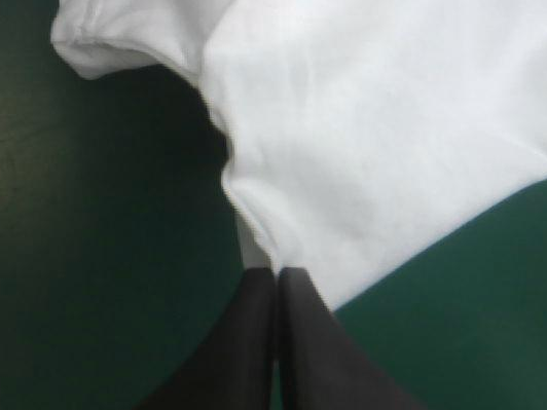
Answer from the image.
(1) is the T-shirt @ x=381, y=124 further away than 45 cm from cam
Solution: No
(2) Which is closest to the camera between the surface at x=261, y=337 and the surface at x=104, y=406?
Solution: surface at x=261, y=337
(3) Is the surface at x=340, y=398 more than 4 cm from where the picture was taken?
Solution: Yes
